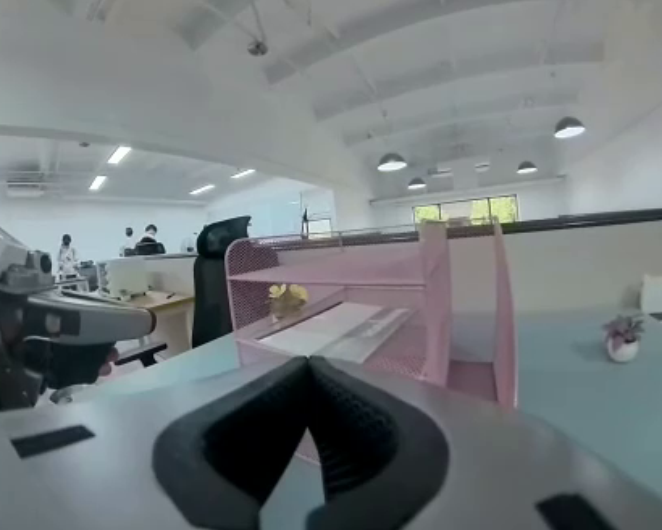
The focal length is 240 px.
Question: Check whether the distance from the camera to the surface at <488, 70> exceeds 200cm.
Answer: Yep

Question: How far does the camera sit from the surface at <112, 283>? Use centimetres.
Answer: Roughly 117.5cm from the viewpoint.

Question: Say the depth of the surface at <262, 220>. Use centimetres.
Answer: It's 487.2cm away.

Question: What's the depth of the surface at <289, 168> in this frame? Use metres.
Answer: 3.926m from the camera.

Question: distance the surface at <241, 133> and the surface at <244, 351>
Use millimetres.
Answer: The distance is about 3499mm.

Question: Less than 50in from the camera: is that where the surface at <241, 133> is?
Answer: Nope

